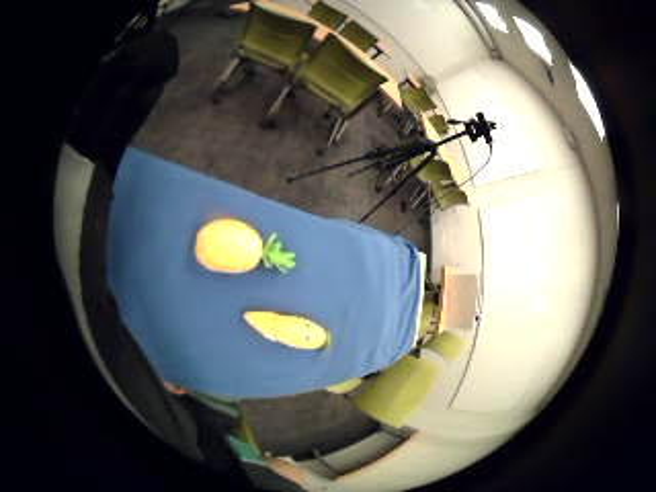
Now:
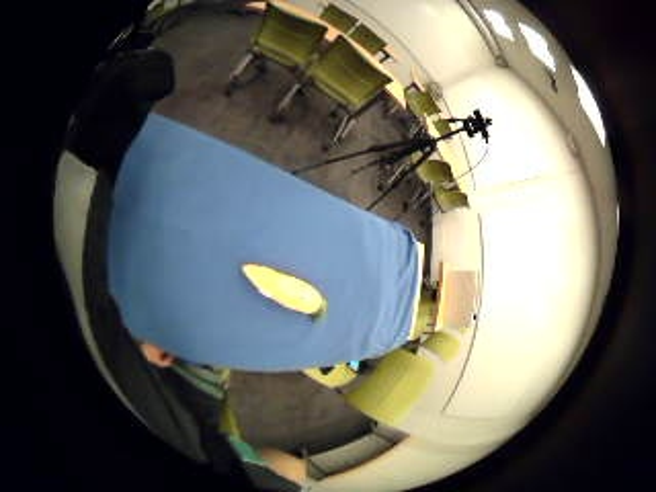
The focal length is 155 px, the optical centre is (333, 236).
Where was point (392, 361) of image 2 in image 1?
[396, 365]
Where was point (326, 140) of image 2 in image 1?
[321, 144]
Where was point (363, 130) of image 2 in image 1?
[358, 130]
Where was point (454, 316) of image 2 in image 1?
[456, 318]
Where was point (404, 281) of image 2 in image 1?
[407, 297]
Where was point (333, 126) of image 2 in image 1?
[326, 128]
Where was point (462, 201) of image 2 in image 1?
[461, 199]
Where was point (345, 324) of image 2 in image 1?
[350, 347]
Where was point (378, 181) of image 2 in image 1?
[375, 182]
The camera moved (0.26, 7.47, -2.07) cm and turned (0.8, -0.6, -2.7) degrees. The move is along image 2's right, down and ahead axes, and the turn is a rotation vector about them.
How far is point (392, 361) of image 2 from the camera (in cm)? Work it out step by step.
Match in image 1: (396, 365)
Lens distortion: too large to triangulate
Depth by eye ≈ 77.5 cm
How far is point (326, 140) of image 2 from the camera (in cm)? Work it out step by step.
Match in image 1: (321, 144)
Lens distortion: too large to triangulate
Depth by eye ≈ 127.5 cm
